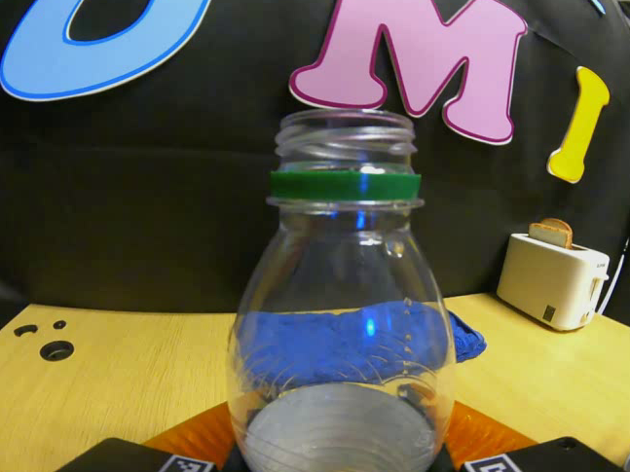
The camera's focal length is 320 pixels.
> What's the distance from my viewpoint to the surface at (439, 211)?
459 millimetres
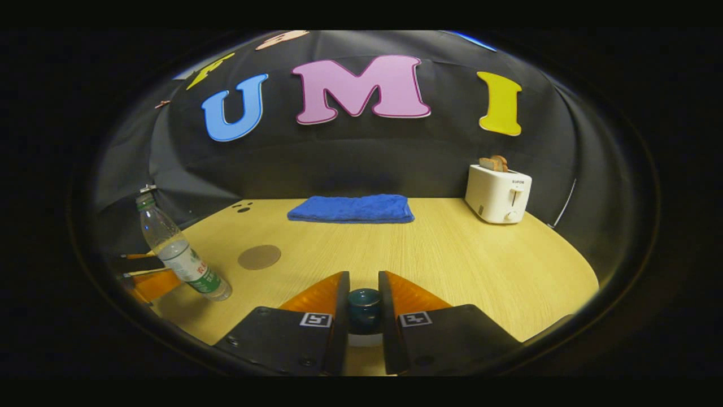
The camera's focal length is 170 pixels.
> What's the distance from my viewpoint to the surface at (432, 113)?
361 millimetres
